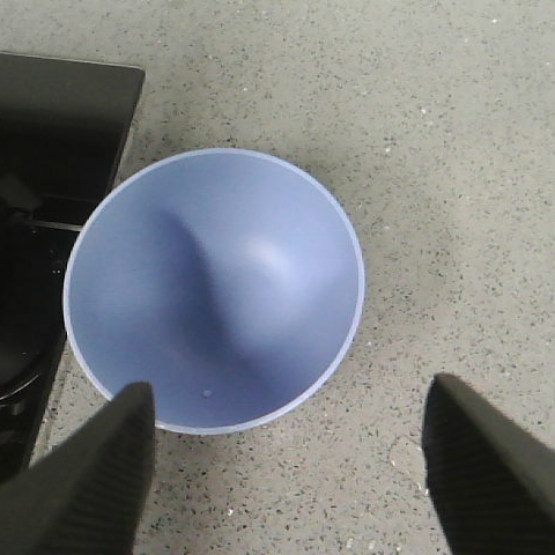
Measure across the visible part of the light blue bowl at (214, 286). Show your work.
Real size ≈ 15.2 cm
Edges: (89, 220), (340, 359)
Size in the image = √((340 - 89)² + (359 - 220)²) = 287 px
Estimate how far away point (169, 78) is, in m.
0.42
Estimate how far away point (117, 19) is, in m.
0.45
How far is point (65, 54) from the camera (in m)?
0.43
